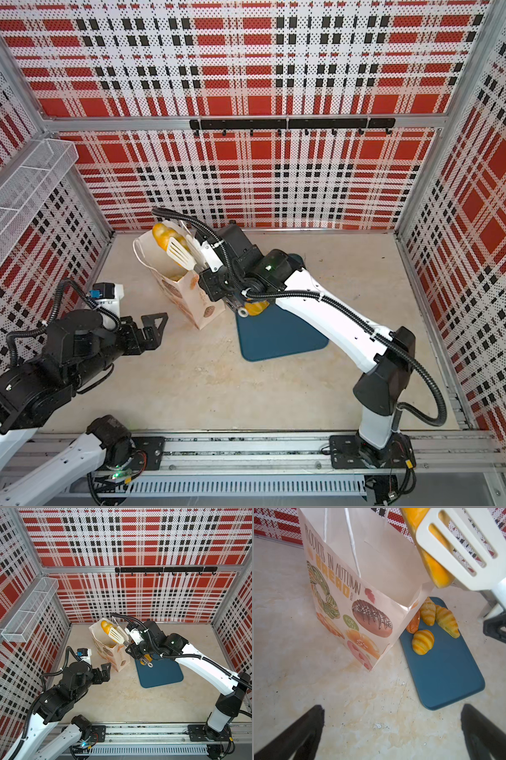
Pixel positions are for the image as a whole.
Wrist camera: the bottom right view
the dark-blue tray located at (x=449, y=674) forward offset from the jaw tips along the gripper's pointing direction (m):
0.30
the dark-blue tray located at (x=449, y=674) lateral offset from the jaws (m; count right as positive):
0.19
